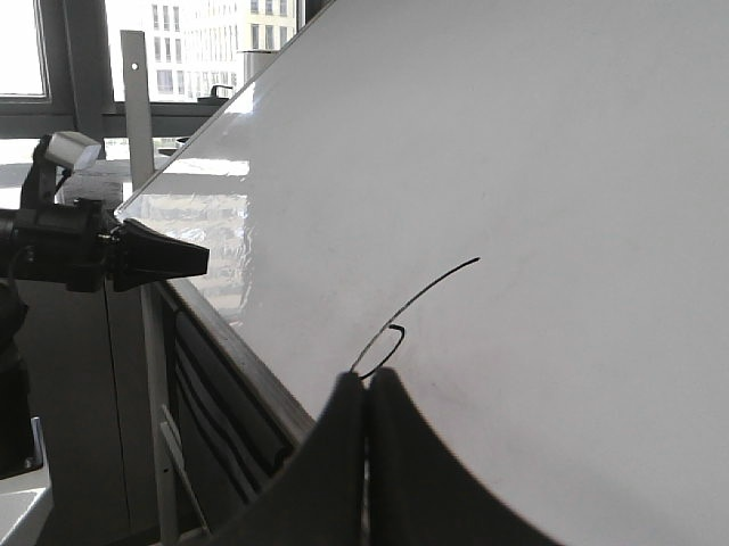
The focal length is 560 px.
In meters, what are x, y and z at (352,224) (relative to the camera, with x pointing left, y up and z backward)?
(0.015, 0.034, -0.519)

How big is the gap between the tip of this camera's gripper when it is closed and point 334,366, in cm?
29.3

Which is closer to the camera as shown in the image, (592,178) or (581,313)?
(581,313)

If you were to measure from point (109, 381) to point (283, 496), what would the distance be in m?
1.202

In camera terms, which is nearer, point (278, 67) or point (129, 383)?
point (278, 67)

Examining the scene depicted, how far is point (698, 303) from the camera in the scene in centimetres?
28.2

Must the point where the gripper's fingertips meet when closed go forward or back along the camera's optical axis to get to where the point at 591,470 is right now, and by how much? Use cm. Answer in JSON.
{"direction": "forward", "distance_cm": 14.3}

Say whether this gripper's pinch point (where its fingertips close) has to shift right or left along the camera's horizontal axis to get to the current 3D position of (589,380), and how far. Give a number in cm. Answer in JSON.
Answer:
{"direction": "right", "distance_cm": 11.3}

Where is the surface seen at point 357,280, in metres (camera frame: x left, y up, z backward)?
(0.010, -0.016, -0.459)

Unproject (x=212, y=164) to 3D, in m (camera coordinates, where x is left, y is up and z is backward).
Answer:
(0.237, 0.147, -0.848)

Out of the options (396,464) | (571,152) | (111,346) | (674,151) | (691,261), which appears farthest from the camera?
(111,346)

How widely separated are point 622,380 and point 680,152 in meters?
0.158

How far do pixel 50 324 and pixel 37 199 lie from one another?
2.416 ft

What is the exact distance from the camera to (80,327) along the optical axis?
1.080 metres

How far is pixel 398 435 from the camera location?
0.085 m

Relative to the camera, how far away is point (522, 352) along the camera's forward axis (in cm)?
32.2

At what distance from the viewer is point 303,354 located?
1.432 ft

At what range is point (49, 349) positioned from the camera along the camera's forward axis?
106.8cm

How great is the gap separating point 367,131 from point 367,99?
70mm

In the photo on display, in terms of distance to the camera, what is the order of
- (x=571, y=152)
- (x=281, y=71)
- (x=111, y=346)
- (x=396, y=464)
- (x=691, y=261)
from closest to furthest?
1. (x=396, y=464)
2. (x=691, y=261)
3. (x=571, y=152)
4. (x=281, y=71)
5. (x=111, y=346)

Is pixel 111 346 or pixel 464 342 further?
pixel 111 346

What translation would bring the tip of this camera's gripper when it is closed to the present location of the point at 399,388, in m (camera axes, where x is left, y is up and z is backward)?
(-0.005, 0.009, 0.017)

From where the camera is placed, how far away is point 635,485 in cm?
24.6

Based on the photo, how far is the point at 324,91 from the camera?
0.763 meters

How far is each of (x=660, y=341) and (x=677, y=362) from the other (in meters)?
0.014

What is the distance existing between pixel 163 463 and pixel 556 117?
3.557 feet

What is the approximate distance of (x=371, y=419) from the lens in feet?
0.295
